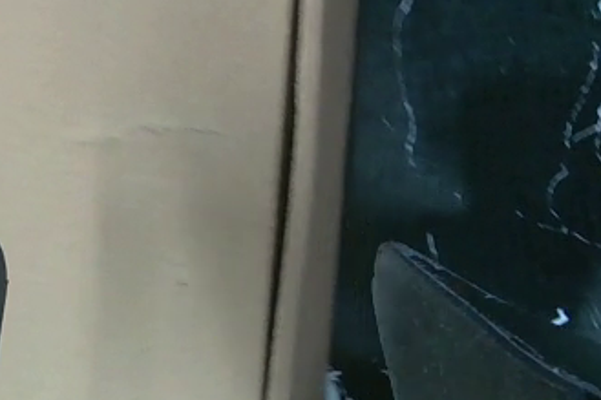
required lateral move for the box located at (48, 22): left
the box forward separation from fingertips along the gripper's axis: 8.6 centimeters
